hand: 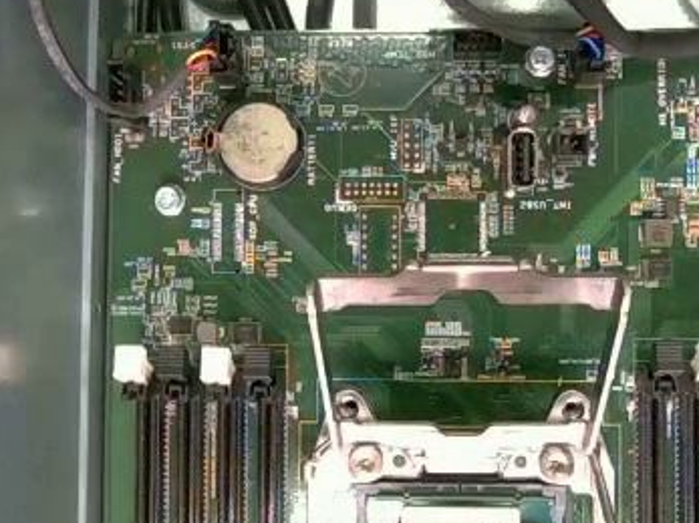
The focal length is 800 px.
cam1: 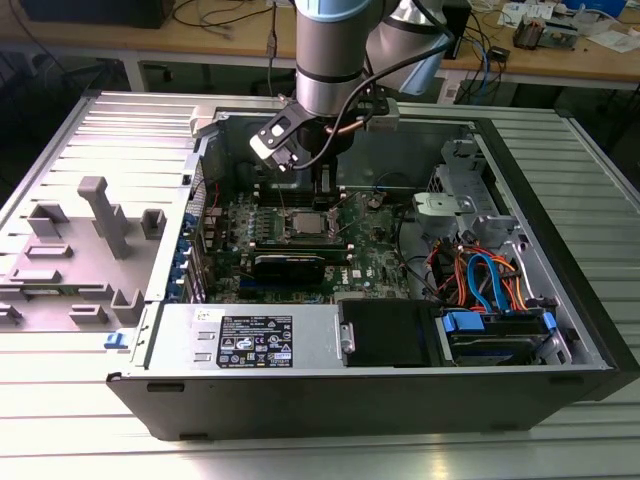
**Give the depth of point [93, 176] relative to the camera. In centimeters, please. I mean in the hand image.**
20.5

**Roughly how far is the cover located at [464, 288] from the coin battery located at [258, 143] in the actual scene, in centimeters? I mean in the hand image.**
6.2

